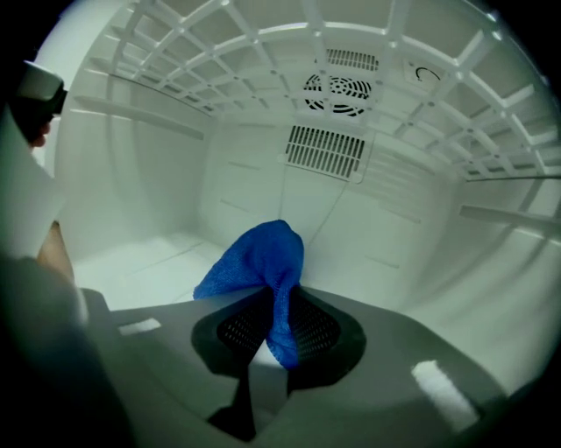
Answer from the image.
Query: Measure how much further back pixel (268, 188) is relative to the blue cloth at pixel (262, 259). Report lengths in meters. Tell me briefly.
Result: About 0.068 meters.
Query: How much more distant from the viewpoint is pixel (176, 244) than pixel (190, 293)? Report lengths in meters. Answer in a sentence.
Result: My estimate is 0.054 meters.
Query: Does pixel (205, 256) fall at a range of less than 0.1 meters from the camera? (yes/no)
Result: No.
